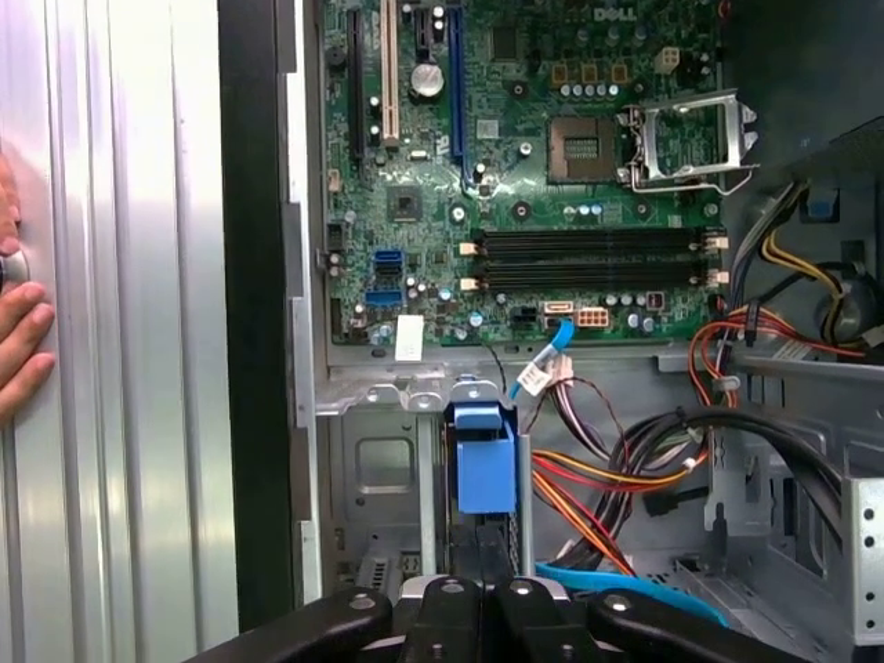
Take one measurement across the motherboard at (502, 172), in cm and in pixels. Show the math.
Real span ≈ 22.4 cm
Edges: (325, 172), (700, 172)
Span in pixels = 700 − 325 = 375 px
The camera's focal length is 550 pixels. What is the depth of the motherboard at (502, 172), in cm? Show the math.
Distance from the camera = focal length × real span ÷ span in pixels = 550 × 22.4 ÷ 375 = 32.9 cm
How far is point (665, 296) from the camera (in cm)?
33.7
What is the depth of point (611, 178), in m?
0.334
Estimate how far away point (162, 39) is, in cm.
34.9
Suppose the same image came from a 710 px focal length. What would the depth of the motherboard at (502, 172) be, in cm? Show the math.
Distance from the camera = focal length × real span ÷ span in pixels = 710 × 22.4 ÷ 375 = 42.4 cm
